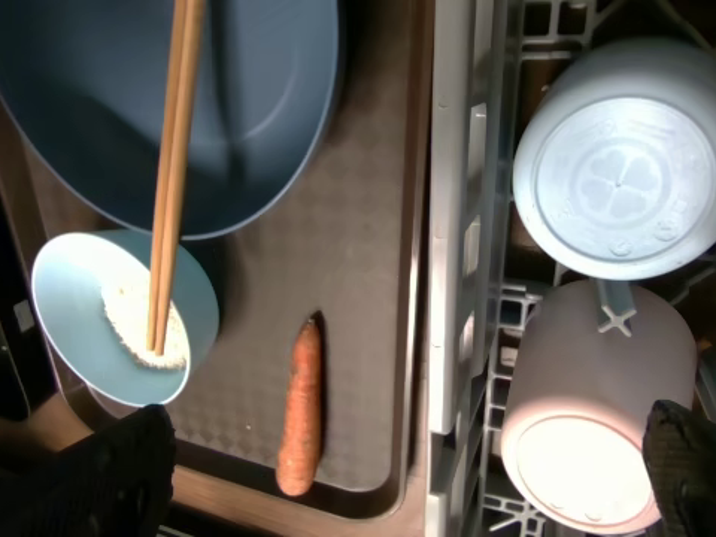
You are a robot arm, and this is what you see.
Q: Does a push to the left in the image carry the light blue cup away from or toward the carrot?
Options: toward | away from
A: away from
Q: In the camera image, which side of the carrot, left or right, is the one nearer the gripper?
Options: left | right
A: right
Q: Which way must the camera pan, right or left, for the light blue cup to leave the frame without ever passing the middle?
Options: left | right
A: right
